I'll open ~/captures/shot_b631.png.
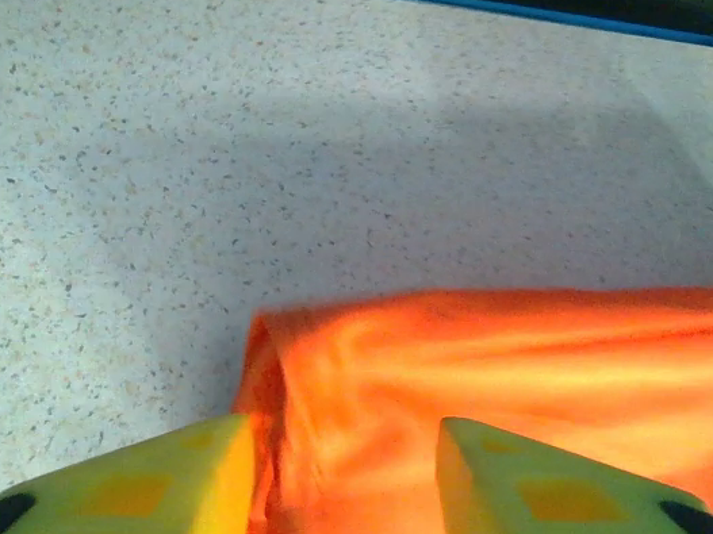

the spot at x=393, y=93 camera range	36.6 centimeters
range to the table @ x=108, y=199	28.7 centimeters
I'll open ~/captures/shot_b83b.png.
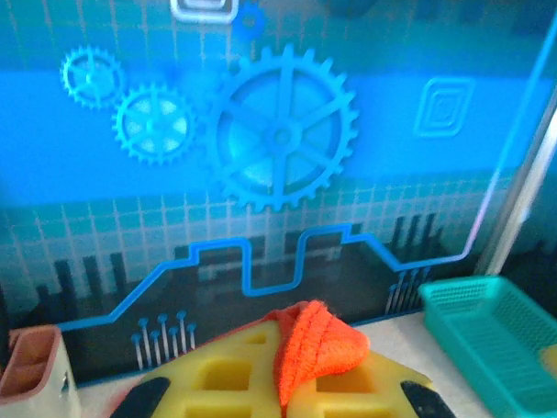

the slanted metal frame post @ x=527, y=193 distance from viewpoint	83.0 centimeters
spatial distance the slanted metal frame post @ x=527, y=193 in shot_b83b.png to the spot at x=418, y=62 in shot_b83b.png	45.3 centimeters
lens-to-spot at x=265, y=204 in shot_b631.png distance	31.9 centimeters
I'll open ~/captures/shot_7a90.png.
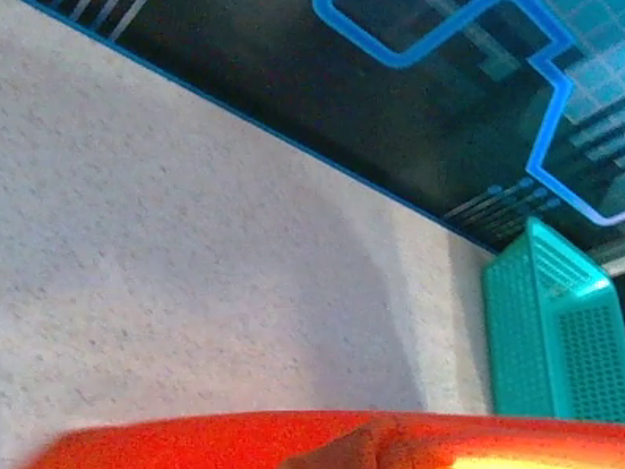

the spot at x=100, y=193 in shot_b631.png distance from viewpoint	28.6 centimeters
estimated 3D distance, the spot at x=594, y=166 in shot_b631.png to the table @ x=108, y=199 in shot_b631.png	35.6 centimeters
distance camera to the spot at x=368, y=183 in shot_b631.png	34.7 centimeters
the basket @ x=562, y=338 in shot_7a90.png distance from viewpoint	95.1 centimeters
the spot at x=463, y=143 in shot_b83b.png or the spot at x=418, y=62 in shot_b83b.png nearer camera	The spot at x=418, y=62 in shot_b83b.png
